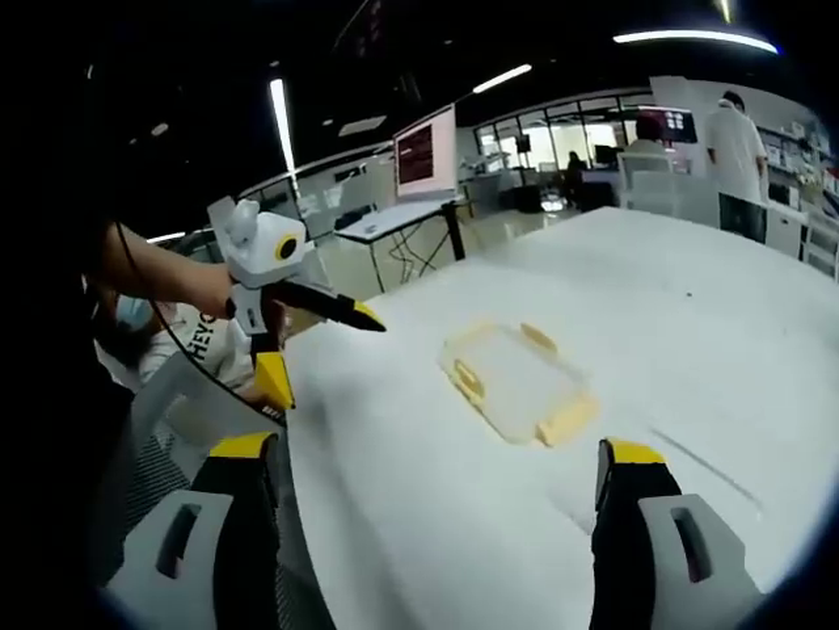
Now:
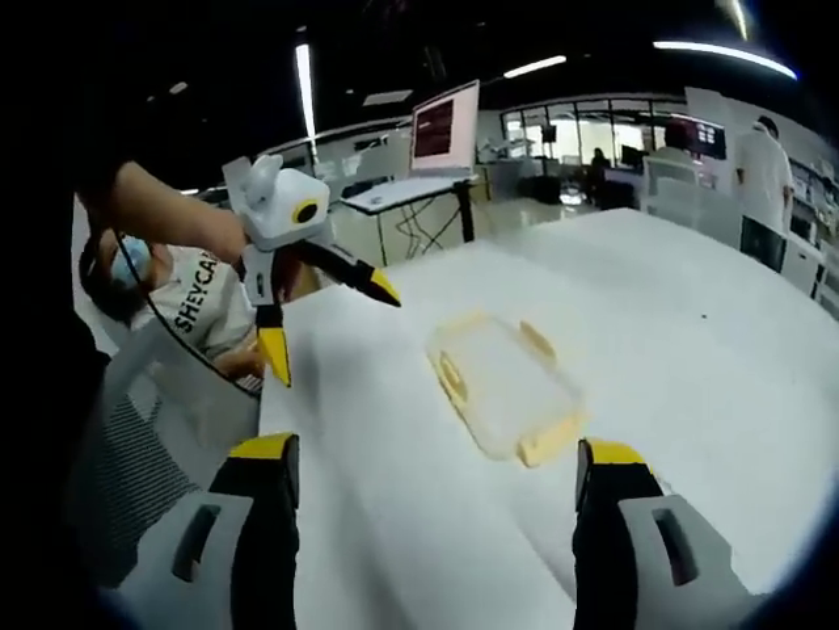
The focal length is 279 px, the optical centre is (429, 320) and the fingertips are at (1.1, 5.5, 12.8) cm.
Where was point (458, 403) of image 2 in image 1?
[475, 401]
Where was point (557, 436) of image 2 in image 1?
[569, 416]
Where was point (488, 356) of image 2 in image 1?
[496, 358]
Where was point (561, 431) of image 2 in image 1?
[573, 413]
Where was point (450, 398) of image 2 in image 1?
[467, 398]
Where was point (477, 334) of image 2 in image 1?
[487, 340]
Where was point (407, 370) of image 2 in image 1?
[423, 381]
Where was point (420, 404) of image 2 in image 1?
[440, 408]
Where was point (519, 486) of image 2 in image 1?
[542, 463]
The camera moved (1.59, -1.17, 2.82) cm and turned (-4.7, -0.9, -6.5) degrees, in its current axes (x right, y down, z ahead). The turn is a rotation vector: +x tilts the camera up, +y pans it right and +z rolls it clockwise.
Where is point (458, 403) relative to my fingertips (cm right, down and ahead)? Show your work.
Match in image 1: (475, 401)
Lens distortion: small
Corrected for the turn = (475, 401) rotated by (4.7, 0.9, 6.5) degrees = (470, 382)
Shift in y = 382 - 403 = -21 px
Pixels from centre = 382 - 320 = 62 px
Depth = (focal length * move down - pixels from centre * move ahead) / shift = (279 * (-1.17) - 62 * 2.82) / (-21) = (-326.43 - 174.84) / (-21) = -501.27 / (-21) = 23.9 cm
Right of the camera ~ 2.5 cm
Down from the camera ~ 7.4 cm
From the fingertips = (right, down, depth) - fingertips = (2.5, 7.4, 23.9) - (1.1, 5.5, 12.8) = (1.4, 1.9, 11.1) cm
If I closed now, would that point be between the fingertips? no
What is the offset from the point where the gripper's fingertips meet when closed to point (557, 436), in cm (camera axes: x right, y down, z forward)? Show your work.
Match in image 1: (569, 416)
Lens distortion: significant, but it mostly cancels in the depth
Corrected for the turn = (569, 416) rotated by (4.7, 0.9, 6.5) degrees = (560, 407)
Shift in y = 407 - 436 = -29 px
Pixels from centre = 407 - 320 = 87 px
Depth = (focal length * move down - pixels from centre * move ahead) / shift = (279 * (-1.17) - 87 * 2.82) / (-29) = (-326.43 - 245.34) / (-29) = -571.77 / (-29) = 19.7 cm
Right of the camera ~ 10.5 cm
Down from the camera ~ 9.5 cm
From the fingertips = (right, down, depth) - fingertips = (10.5, 9.5, 19.7) - (1.1, 5.5, 12.8) = (9.4, 4.0, 6.9) cm
If I closed now, would that point be between the fingertips? no
